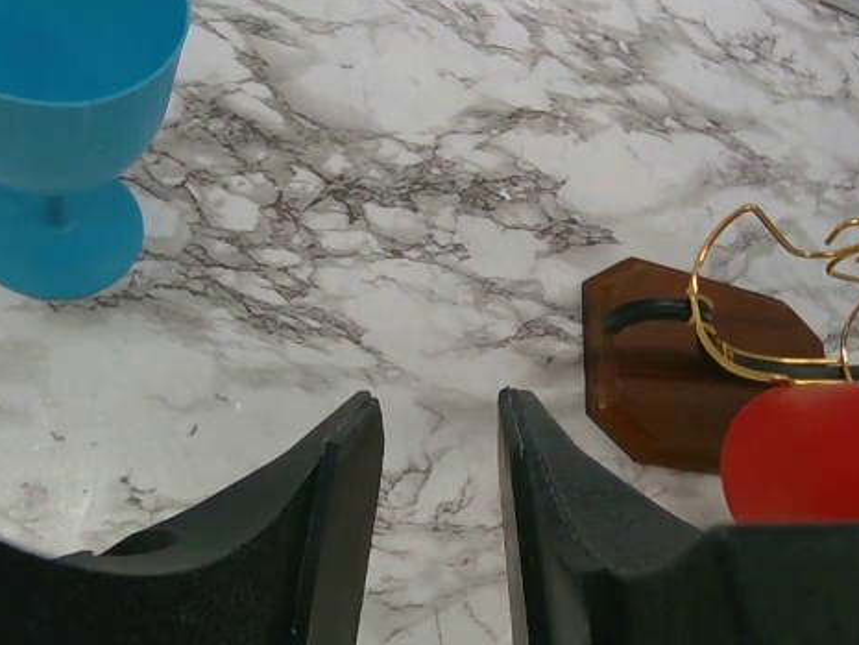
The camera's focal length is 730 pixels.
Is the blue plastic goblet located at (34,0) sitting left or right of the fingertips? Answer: Left
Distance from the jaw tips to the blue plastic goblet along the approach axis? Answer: 161 mm
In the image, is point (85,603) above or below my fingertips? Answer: Below
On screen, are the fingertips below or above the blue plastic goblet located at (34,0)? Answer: Below
